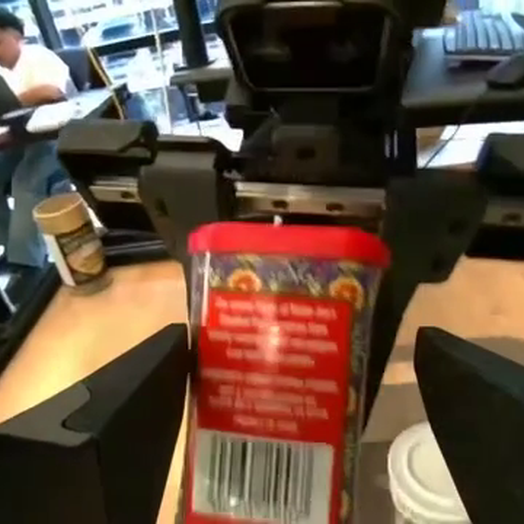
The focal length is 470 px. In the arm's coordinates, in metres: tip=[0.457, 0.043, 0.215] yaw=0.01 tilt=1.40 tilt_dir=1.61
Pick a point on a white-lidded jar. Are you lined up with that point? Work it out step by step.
White-lidded jar: at (424, 494)
Where the gripper would land if lowered vertically: (292, 349)
Gap right in the picture ≈ 0.039 m
Gap up in the picture ≈ 0.032 m, after correcting for the viewing angle (in raw pixels, the point is below the landing spot)
Picture right, in the arm's axes = (cos(yaw), sin(yaw)) = (cos(0.01), sin(0.01)) = (1.000, 0.010)
Picture up, in the arm's axes = (-sin(yaw), cos(yaw)) = (-0.010, 1.000)
Move = gap right · picture right + gap up · picture up = 0.039 · (1.000, 0.010) + 0.032 · (-0.010, 1.000) = (0.039, 0.032) m
Goal = tip + move = (0.457, 0.043) + (0.039, 0.032) = (0.496, 0.075) m
Distance to move = √(0.039² + 0.032²) = 0.050 m
Lined up (within 0.02 m)? 0.050 ≥ 0.02, so no
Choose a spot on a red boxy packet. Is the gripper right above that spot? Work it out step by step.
Red boxy packet: at (284, 278)
Where the gripper would land if lowered vertically: (292, 349)
Gap right in the picture ≈ 0.001 m
Gap up in the picture ≈ 0.002 m
Picture right, in the arm's axes = (cos(yaw), sin(yaw)) = (cos(0.01), sin(0.01)) = (1.000, 0.010)
Picture up, in the arm's axes = (-sin(yaw), cos(yaw)) = (-0.010, 1.000)
Move = gap right · picture right + gap up · picture up = 0.001 · (1.000, 0.010) + 0.002 · (-0.010, 1.000) = (0.001, 0.002) m
Goal = tip + move = (0.457, 0.043) + (0.001, 0.002) = (0.458, 0.045) m
Distance to move = √(0.001² + 0.002²) = 0.002 m
Lined up (within 0.02 m)? 0.002 < 0.02, so yes
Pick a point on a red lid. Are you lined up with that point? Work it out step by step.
Red lid: at (223, 237)
Where the gripper would land if lowered vertically: (292, 349)
Gap right in the picture ≈ -0.012 m
Gap up in the picture ≈ 0.010 m
Picture right, in the arm's axes = (cos(yaw), sin(yaw)) = (cos(0.01), sin(0.01)) = (1.000, 0.010)
Picture up, in the arm's axes = (-sin(yaw), cos(yaw)) = (-0.010, 1.000)
Move = gap right · picture right + gap up · picture up = -0.012 · (1.000, 0.010) + 0.010 · (-0.010, 1.000) = (-0.012, 0.010) m
Goal = tip + move = (0.457, 0.043) + (-0.012, 0.010) = (0.445, 0.053) m
Distance to move = √((-0.012)² + 0.010²) = 0.016 m
Lined up (within 0.02 m)? 0.016 < 0.02, so yes
